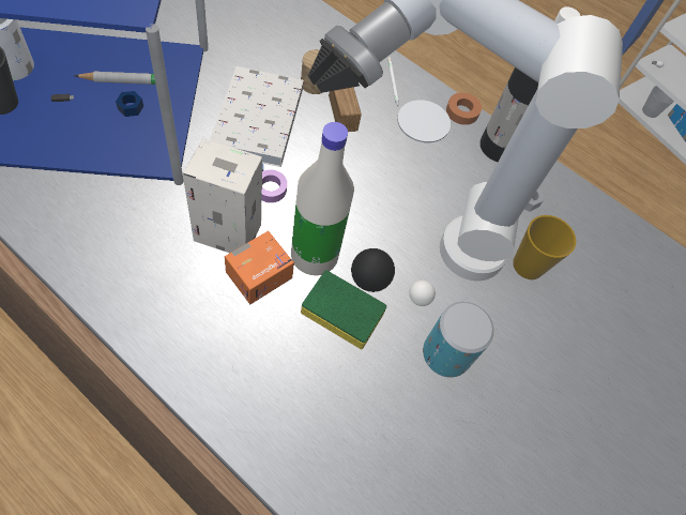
(1) What's the length of the vector from the ball seen at (x=372, y=270) to the block seen at (x=346, y=108)?
Solution: 324mm
(2) What's the length of the vector from point (x=428, y=101) to point (x=597, y=116)?
Solution: 541mm
(3) What's the length of the vector from point (x=147, y=218) to point (x=629, y=93)?
Solution: 1953mm
